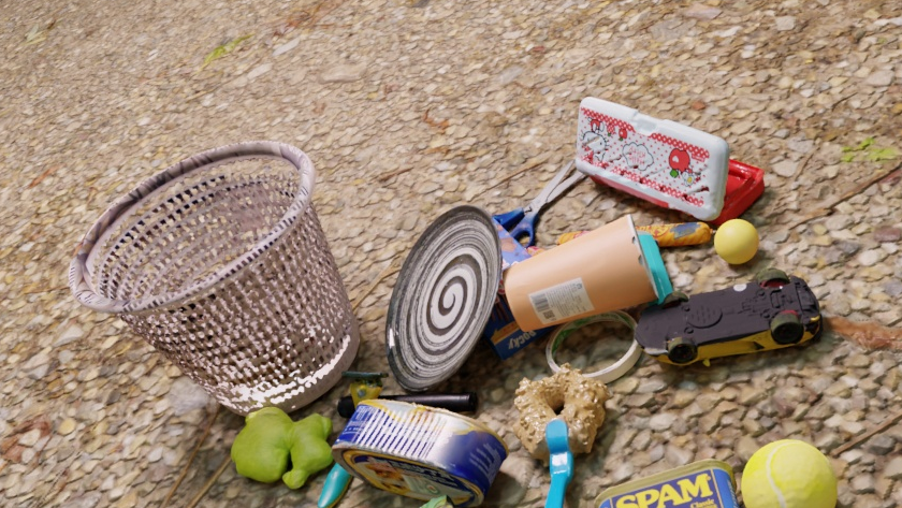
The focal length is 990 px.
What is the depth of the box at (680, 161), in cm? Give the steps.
Edges: (576, 126), (763, 192)
True span ≈ 19.6 cm
Span in pixels = √((763 - 576)² + (192 - 126)²) = 198 px
Distance from the camera = focal length · true span / span in pixels = 990 · 19.6 / 198 = 98.0 cm
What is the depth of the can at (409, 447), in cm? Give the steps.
Edges: (342, 429), (497, 473)
True span ≈ 13.0 cm
Span in pixels = √((497 - 342)² + (473 - 429)²) = 161 px
Distance from the camera = focal length · true span / span in pixels = 990 · 13.0 / 161 = 79.9 cm
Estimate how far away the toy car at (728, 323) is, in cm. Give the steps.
Edges: (635, 338), (818, 301)
True span ≈ 15.6 cm
Span in pixels = √((818 - 635)² + (338 - 301)²) = 187 px
Distance from the camera = focal length · true span / span in pixels = 990 · 15.6 / 187 = 82.6 cm
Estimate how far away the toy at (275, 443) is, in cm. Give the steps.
Edges: (230, 450), (331, 450)
True span ≈ 8.9 cm
Span in pixels = 331 - 230 = 101 px
Distance from the camera = focal length · true span / span in pixels = 990 · 8.9 / 101 = 87.2 cm
